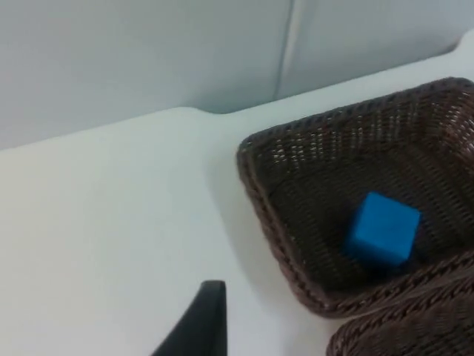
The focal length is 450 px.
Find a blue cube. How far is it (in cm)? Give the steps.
Pixel: (384, 229)
Endpoints: (373, 259), (395, 200)
Size in pixels = √((395 − 373)² + (259 − 200)²) = 63 px
Actual size ≈ 5.8 cm
Depth = focal length × actual size ÷ size in pixels = 450 × 5.8 ÷ 63 = 41.4 cm
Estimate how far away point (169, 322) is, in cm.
42.0
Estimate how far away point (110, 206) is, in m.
0.475
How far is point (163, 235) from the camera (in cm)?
46.3
